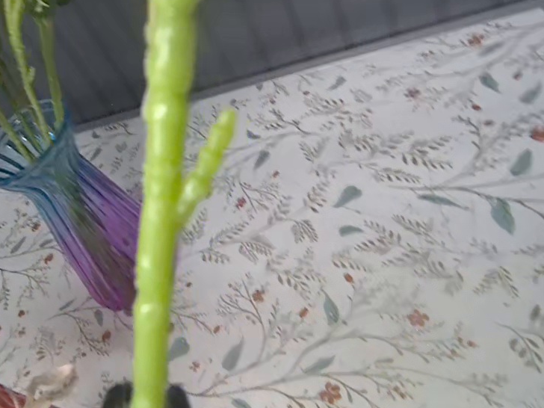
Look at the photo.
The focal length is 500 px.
Between the spot at pixel (284,44) and the spot at pixel (467,388), the more distant from the lens is the spot at pixel (284,44).
Seen from the camera, the spot at pixel (435,297) lies at a depth of 47 centimetres.
The z-distance from the camera to the spot at pixel (482,63) is 60 centimetres.
In the comparison between the spot at pixel (175,45) and the spot at pixel (81,86), the closer to the camera is the spot at pixel (175,45).
The distance between the lens and the spot at pixel (60,331) is 57 centimetres.
As the crow flies, the spot at pixel (467,388) to the spot at pixel (435,297) is 7 centimetres.
